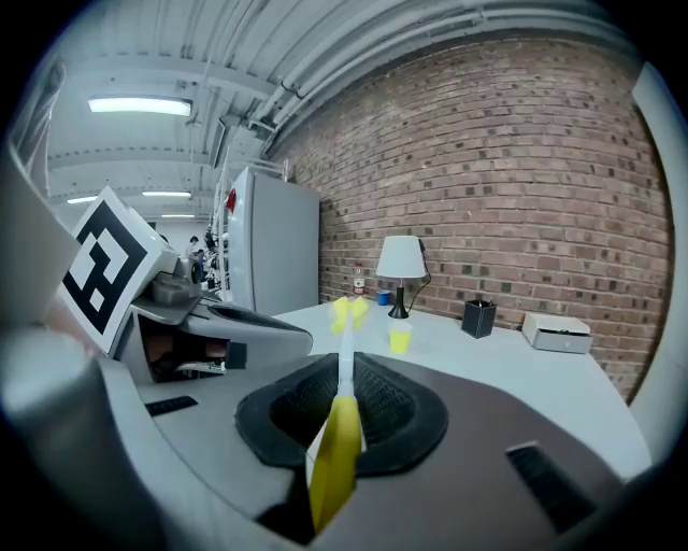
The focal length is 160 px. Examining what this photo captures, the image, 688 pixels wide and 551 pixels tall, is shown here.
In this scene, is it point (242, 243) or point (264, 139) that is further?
point (264, 139)

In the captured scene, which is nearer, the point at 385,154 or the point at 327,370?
the point at 327,370

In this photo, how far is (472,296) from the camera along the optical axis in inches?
24.00

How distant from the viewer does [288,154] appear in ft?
5.175

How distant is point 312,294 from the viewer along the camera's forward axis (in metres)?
1.176

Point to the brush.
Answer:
(337, 446)

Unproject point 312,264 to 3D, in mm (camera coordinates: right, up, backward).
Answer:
(-248, 66, -1152)

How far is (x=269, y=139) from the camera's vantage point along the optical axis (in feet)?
5.294

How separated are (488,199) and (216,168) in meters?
3.730

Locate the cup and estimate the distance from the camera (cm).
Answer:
[400,340], 42.9 cm

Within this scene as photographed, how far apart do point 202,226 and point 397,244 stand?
15.274 feet

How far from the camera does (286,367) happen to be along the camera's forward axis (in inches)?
2.99

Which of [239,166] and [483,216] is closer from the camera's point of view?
[483,216]

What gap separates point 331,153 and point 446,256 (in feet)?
3.725

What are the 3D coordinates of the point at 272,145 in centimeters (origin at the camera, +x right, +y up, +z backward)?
(-108.0, 185.7, -188.7)

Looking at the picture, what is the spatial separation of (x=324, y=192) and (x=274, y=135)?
4.466 feet

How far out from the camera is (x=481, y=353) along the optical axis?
376mm

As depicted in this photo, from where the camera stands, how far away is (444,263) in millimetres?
687

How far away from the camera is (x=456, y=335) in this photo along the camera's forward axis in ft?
1.664
